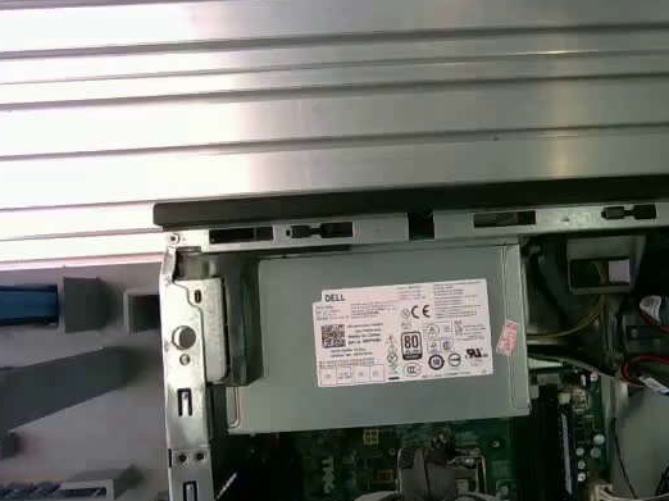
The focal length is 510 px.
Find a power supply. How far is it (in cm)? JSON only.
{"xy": [381, 341], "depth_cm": 22.2}
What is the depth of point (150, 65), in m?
0.380
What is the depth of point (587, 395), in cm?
36.5
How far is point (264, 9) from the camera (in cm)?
38.3
